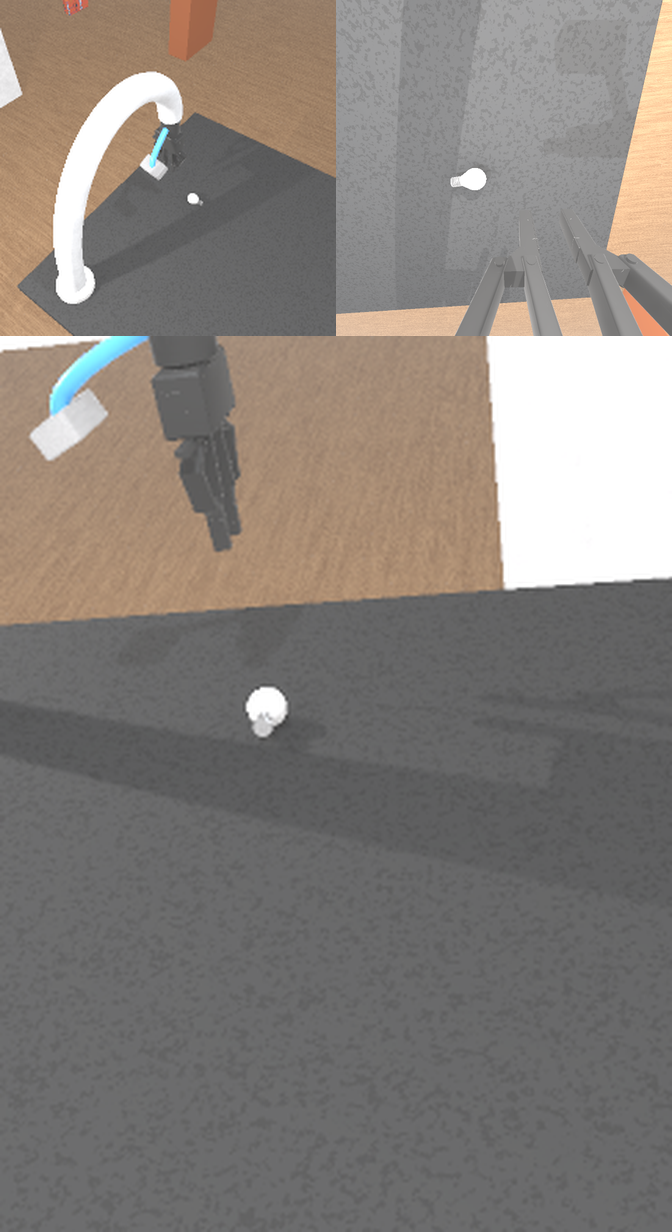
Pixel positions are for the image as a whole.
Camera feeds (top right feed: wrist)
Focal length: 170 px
Prompt: Give the straight-line distance between the bulb near (470, 179) and the tool tip. Use mm.
Response: 120

